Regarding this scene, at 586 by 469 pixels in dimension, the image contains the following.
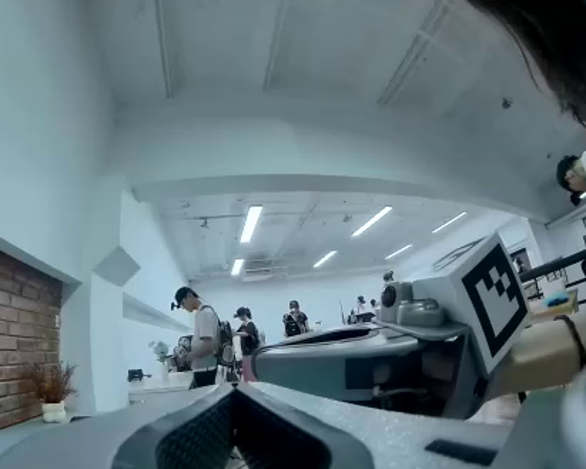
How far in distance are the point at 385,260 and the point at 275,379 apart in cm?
539.8

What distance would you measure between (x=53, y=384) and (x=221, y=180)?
1.524 m

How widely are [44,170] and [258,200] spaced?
9.267 ft

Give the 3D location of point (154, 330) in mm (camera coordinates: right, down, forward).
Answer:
(-1840, 1273, 2309)

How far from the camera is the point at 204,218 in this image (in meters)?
3.297

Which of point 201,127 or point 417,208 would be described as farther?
point 417,208

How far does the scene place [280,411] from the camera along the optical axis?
0.062m

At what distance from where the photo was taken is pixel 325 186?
191.7 centimetres

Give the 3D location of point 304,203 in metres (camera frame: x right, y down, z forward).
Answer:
(0.188, -0.506, 3.615)

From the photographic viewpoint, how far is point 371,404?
0.110m

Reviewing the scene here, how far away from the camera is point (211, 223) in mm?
3429

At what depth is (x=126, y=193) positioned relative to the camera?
112.8 centimetres

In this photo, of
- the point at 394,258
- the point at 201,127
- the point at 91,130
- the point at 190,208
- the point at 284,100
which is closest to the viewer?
the point at 91,130

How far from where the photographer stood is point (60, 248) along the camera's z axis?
623 millimetres

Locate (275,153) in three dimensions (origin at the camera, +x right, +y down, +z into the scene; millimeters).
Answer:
(-116, -642, 1717)

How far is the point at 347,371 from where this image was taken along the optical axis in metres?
0.109

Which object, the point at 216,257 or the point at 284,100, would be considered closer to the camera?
the point at 284,100

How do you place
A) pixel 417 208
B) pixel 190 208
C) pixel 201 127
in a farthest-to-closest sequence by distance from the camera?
1. pixel 417 208
2. pixel 190 208
3. pixel 201 127

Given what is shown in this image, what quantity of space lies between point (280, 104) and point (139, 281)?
2171 mm

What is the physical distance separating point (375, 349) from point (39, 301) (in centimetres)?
124.3

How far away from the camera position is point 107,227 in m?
0.931

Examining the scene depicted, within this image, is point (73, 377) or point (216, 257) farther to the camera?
point (216, 257)

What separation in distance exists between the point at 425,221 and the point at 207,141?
15.059ft
